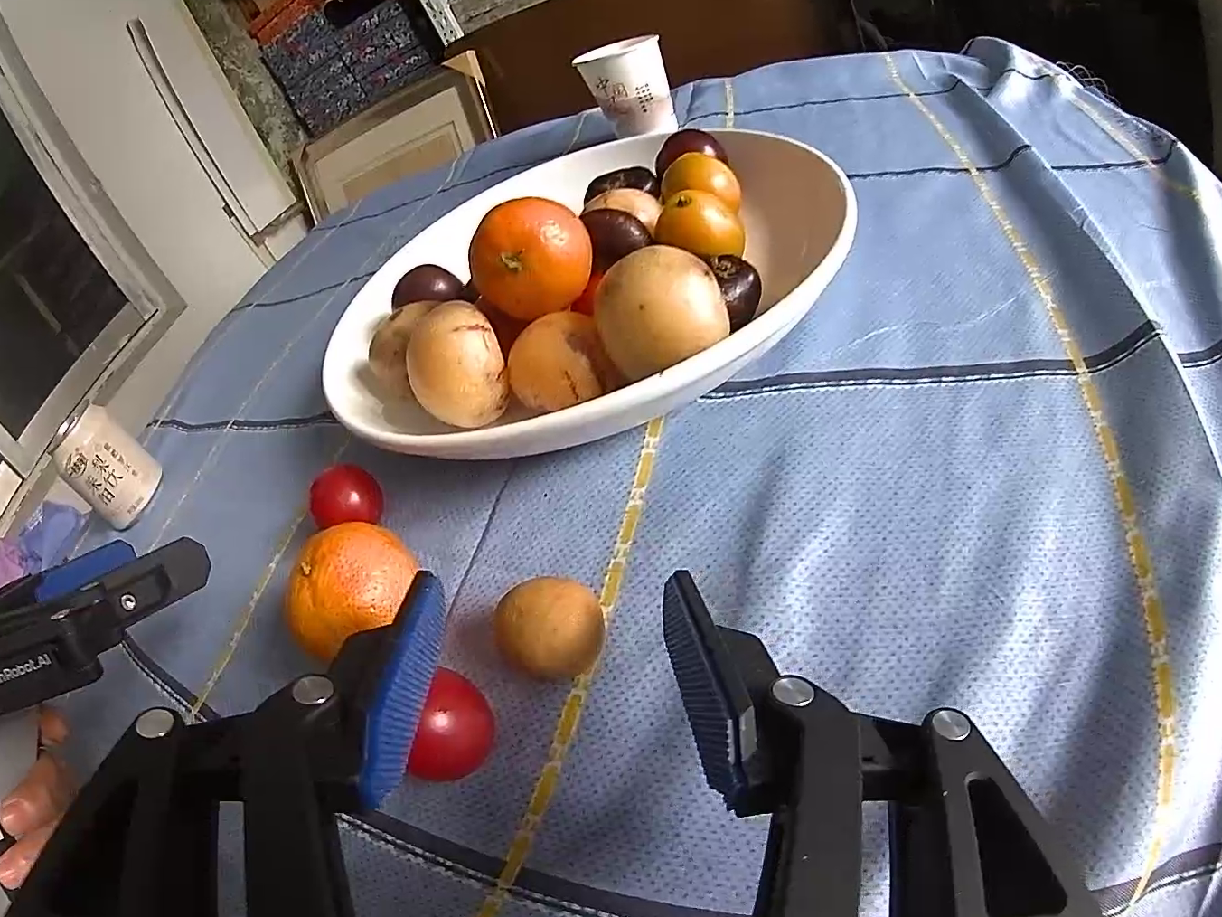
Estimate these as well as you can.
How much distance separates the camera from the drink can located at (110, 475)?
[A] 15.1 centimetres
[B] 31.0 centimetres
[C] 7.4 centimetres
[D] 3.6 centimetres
[B]

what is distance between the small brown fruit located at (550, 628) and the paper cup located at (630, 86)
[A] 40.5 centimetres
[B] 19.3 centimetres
[A]

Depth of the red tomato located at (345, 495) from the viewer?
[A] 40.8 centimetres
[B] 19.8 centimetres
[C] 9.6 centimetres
[B]

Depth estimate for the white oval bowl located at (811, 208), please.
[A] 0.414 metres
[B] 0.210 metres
[B]

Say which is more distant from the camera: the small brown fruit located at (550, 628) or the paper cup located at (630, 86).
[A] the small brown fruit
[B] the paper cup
[B]

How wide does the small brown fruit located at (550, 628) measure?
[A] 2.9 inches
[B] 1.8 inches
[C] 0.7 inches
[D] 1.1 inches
[D]

